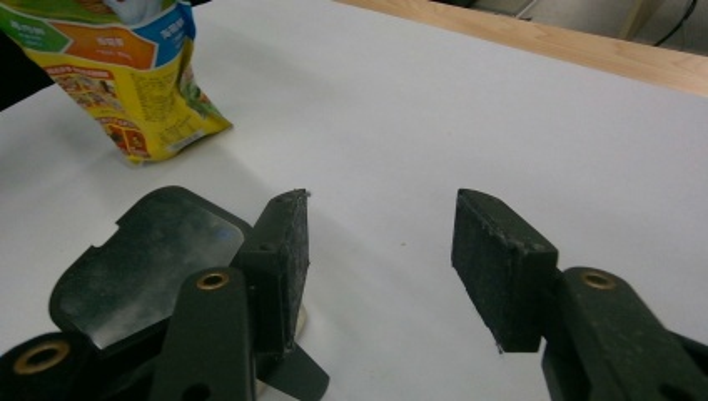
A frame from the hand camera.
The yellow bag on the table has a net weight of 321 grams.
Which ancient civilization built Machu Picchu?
The Inca
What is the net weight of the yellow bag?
The yellow bag has a net weight of 321 grams.
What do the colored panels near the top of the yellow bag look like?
They are green, orange and blue panels with pale lettering on them.
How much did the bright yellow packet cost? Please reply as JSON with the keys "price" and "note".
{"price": null, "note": "The photo can't show what the packet cost."}
Not the pixel distance, the real one: how far is the spot near (142, 259) from the pouch near (134, 84) in cm?
16.1
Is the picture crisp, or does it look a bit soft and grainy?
It looks a bit soft and grainy, though the main shapes are still clear.
